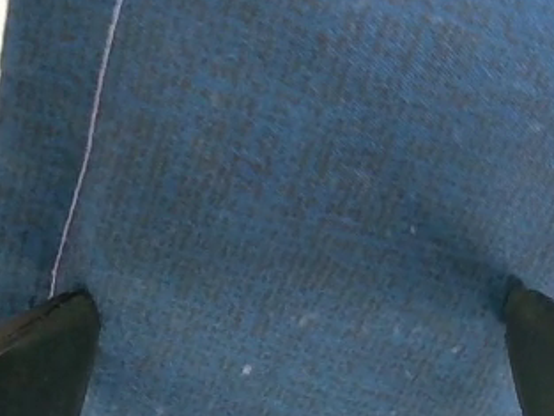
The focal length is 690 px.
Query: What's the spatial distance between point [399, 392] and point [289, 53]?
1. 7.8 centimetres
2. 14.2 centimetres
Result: 1
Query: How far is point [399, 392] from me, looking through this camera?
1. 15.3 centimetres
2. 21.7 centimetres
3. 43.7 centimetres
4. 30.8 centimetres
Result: 1
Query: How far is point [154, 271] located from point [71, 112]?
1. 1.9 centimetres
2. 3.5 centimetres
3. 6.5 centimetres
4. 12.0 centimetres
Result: 2
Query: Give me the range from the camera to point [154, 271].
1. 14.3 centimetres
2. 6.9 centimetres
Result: 1
